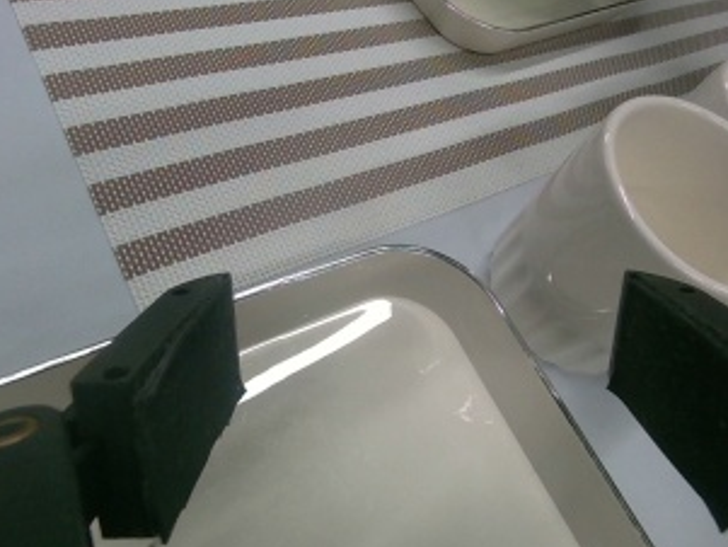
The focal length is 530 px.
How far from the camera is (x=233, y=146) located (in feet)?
0.59

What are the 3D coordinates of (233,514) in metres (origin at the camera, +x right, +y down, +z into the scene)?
(-0.032, 0.060, 0.131)

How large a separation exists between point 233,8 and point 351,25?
0.162 ft

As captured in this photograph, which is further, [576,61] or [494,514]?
[576,61]

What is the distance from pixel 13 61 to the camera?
0.17 m

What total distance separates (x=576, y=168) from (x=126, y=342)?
11.6 centimetres

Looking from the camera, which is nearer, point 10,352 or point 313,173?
point 10,352

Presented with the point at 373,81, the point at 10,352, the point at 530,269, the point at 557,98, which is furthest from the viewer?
the point at 557,98

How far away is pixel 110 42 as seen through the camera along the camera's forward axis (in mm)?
185

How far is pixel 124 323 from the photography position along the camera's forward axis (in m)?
0.14

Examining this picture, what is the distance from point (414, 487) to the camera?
14.5cm

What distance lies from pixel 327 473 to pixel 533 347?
0.08m

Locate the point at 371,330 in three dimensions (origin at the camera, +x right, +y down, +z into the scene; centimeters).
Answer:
(0.2, 1.7, 16.1)

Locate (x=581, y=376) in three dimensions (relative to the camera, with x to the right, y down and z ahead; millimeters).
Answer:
(74, 35, 177)

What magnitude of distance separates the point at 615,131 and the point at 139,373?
0.12 metres

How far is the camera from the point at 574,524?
0.14 meters

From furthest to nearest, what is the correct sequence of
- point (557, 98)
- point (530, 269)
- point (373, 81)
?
point (557, 98), point (373, 81), point (530, 269)

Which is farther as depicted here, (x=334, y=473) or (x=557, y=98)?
(x=557, y=98)

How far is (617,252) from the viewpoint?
12.6 centimetres

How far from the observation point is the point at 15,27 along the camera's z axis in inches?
6.98

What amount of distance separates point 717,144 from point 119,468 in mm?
167

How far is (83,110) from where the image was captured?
0.17 meters

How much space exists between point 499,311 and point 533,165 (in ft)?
0.30
